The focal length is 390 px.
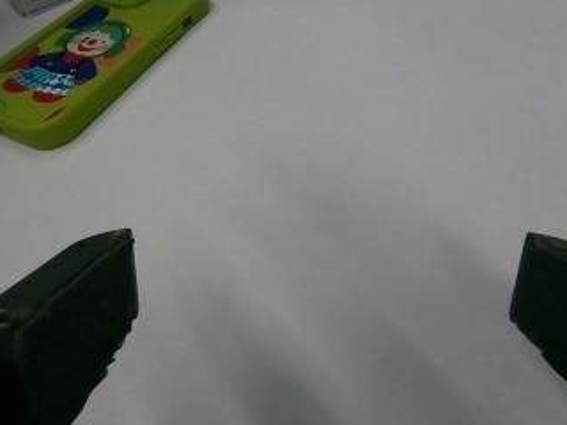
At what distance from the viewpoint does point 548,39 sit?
0.202m

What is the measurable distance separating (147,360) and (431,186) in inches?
4.87

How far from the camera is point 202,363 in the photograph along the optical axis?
0.409 ft

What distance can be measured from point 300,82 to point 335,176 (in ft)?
0.217

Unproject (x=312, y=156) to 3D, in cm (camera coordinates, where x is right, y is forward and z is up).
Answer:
(1.3, 17.0, 2.5)

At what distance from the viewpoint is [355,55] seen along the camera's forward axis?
21.0 cm

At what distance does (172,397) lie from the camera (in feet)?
0.393

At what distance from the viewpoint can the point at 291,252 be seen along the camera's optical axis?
145mm

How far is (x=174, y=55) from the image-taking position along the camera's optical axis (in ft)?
0.741

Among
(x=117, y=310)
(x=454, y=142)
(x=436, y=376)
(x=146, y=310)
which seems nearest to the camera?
(x=117, y=310)

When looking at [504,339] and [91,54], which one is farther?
[91,54]

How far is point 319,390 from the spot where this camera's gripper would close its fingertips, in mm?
46

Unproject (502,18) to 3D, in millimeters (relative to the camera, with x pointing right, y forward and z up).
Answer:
(124, 217, 110)

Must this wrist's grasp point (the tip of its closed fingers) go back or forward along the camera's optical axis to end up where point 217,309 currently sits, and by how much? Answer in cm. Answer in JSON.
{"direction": "forward", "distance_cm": 2.3}

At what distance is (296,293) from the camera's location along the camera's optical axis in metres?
0.135

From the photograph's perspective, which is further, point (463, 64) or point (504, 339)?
point (463, 64)

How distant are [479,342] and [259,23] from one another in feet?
0.689

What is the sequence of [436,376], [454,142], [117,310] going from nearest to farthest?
[117,310] < [436,376] < [454,142]

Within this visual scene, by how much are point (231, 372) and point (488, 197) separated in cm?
11.6

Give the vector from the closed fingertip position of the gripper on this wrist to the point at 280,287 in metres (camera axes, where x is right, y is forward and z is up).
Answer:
(-0.010, 0.025, -0.018)

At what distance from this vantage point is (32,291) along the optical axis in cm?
6.1

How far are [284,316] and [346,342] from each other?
0.022 m

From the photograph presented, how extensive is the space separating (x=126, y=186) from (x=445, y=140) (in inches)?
5.62

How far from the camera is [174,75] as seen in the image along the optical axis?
0.704ft

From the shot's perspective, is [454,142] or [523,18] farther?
[523,18]

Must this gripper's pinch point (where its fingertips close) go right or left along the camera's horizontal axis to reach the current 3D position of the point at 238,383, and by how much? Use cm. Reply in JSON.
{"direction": "left", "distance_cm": 2.3}

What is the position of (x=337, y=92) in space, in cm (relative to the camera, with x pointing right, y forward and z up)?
(2.7, 19.3, 6.0)
